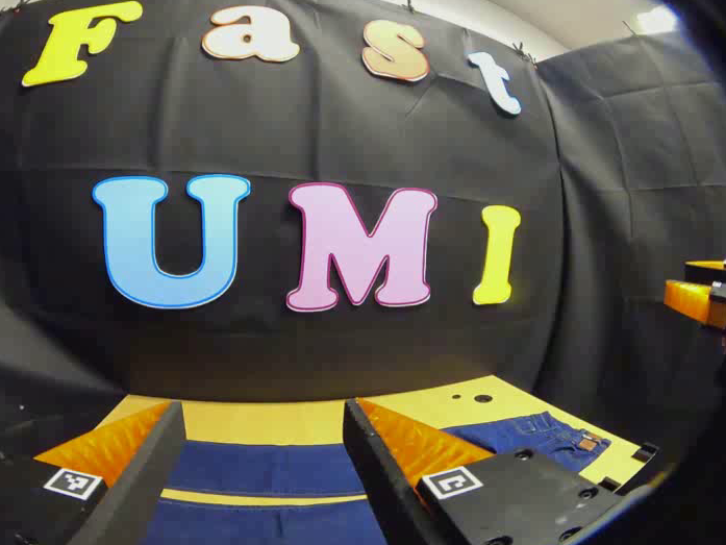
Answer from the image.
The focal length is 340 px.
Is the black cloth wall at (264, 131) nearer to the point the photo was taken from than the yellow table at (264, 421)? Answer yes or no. yes
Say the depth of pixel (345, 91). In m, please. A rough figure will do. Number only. 0.66
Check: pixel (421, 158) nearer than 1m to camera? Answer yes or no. yes
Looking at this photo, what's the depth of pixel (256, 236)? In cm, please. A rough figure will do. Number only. 66
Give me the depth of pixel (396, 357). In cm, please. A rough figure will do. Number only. 83
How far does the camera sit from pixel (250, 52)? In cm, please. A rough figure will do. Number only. 55
